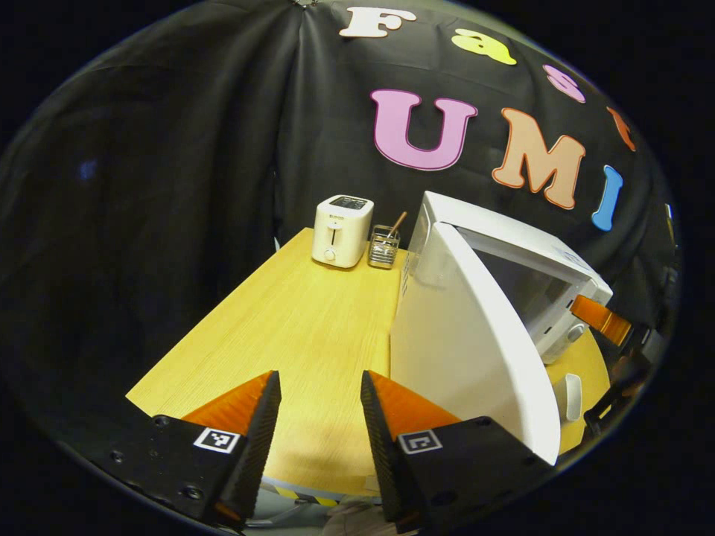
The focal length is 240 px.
Input: How far is the spot at pixel (205, 208) from me, looking through this camera?
Output: Around 18.8 inches
Input: Which is nearer to the camera, would you say: the spot at pixel (157, 308) or the spot at pixel (468, 252)?
Output: The spot at pixel (468, 252)
Input: What's the camera's distance to the spot at pixel (205, 356)?
Output: Around 11.0 inches
Input: Find out if the spot at pixel (528, 259) is farther than 5.4 inches from the camera
Reply YES or NO.
Output: YES
Input: What depth would a depth sensor at the camera report for the spot at pixel (269, 112)?
Output: Around 22.1 inches
Input: Is the spot at pixel (424, 251) less than 6 inches from the camera? Reply YES or NO.
Output: NO
